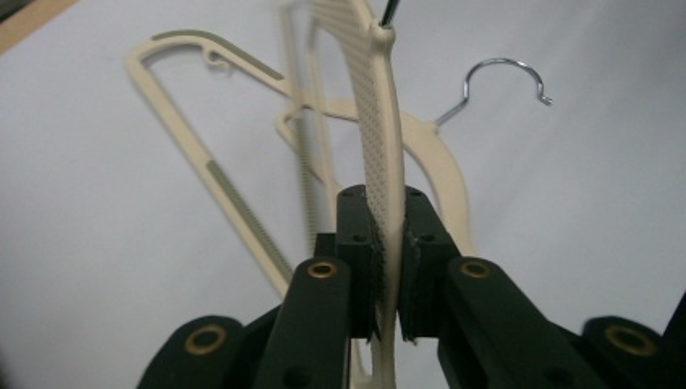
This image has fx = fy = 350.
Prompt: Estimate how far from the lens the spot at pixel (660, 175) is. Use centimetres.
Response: 18.8

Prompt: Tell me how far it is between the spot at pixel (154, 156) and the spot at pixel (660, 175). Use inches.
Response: 12.0

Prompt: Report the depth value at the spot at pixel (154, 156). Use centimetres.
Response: 24.0

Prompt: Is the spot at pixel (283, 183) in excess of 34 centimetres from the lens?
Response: no

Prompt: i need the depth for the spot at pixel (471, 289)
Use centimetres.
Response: 6.4

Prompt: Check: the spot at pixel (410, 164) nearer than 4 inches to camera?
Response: no

